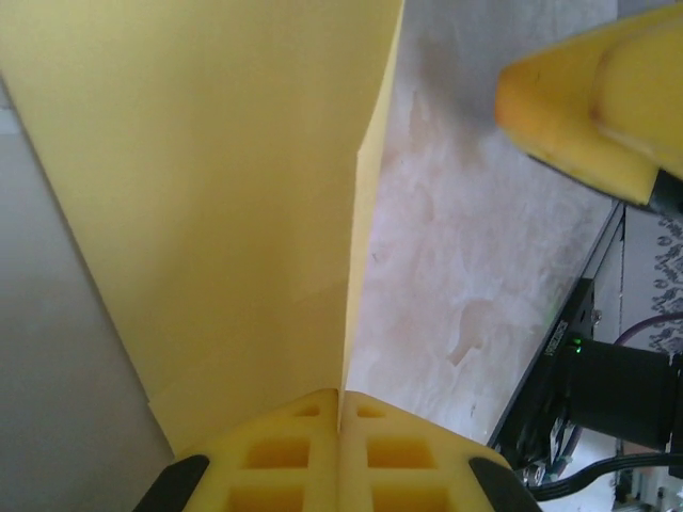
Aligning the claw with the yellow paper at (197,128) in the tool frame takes 1.0 inches left and 2.3 inches up.
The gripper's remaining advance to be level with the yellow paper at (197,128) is 0.5 inches.
